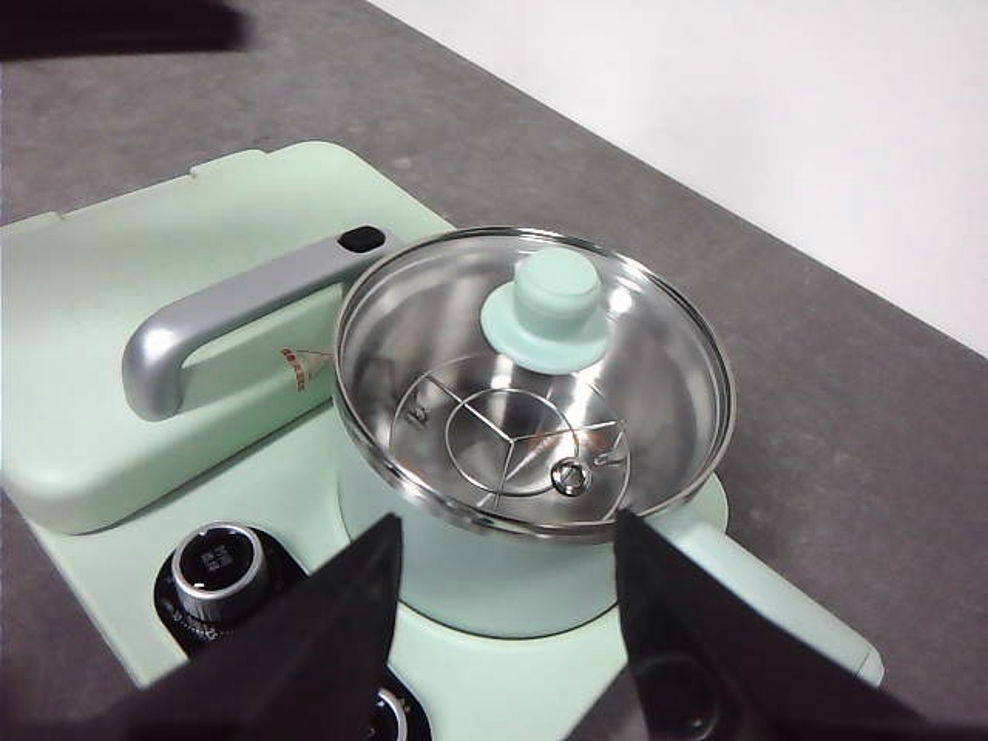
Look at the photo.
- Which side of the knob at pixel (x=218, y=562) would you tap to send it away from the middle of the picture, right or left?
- right
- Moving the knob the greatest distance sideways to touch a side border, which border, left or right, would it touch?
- right
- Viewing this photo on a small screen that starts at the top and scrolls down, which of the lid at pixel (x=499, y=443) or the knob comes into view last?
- the knob
